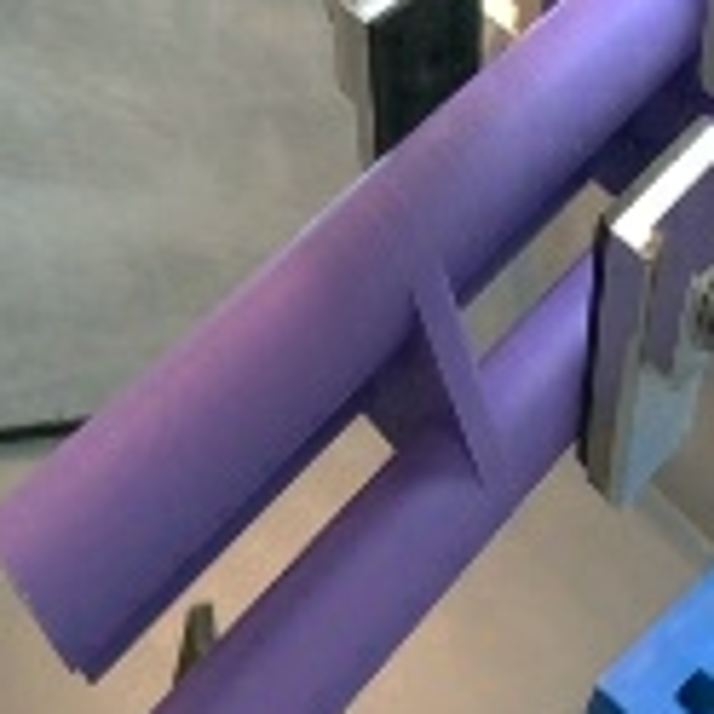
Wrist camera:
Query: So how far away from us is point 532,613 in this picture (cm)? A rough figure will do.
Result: 43
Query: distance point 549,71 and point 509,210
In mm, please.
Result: 15
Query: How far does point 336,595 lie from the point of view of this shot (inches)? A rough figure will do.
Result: 4
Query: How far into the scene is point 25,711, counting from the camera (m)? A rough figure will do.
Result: 0.29
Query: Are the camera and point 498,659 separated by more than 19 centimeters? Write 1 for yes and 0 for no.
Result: 1
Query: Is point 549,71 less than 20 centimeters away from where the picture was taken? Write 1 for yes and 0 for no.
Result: 1
